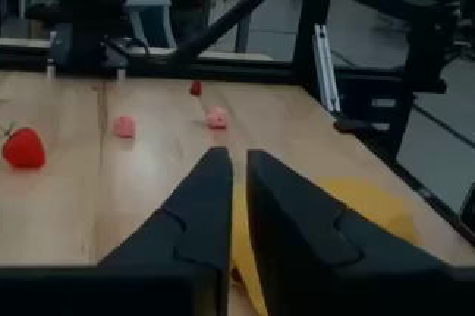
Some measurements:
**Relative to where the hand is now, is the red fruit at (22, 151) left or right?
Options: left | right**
left

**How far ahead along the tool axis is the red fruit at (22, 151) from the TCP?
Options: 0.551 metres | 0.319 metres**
0.319 metres

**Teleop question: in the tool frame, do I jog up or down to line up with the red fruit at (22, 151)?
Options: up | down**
down

